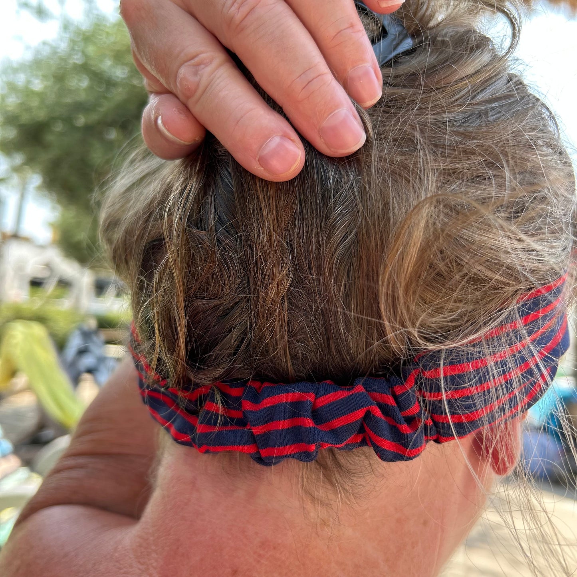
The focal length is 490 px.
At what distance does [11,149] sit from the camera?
8.58 meters

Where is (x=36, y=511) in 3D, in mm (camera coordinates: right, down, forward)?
(-688, 609, 1323)

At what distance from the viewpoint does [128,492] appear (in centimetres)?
144

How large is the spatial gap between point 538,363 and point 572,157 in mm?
448

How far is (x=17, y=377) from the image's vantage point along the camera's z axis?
6.89 metres

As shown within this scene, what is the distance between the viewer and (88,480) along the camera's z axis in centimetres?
143

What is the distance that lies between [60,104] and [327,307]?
27.4 ft

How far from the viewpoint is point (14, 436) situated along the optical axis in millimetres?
5125

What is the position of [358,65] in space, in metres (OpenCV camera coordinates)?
(0.11, -0.36, 0.79)

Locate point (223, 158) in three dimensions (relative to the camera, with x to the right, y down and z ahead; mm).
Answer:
(-122, -241, 902)

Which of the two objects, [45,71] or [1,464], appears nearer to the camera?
[1,464]

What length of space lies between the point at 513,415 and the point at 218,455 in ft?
1.85

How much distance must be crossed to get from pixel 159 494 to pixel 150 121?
0.75 meters

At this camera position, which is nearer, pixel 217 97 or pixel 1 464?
pixel 217 97

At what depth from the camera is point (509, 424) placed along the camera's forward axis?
938 mm

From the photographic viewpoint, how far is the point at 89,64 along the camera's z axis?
762 centimetres

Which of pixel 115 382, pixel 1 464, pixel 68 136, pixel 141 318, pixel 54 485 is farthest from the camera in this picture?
pixel 68 136

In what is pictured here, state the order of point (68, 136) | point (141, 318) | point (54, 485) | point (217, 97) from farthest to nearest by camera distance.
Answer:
point (68, 136), point (54, 485), point (141, 318), point (217, 97)

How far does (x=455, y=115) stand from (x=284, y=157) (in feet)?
1.17

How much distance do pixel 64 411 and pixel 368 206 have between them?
4.25 metres

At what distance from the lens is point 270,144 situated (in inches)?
30.5

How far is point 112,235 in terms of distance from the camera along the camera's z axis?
1.24 metres

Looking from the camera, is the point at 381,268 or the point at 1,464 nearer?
the point at 381,268
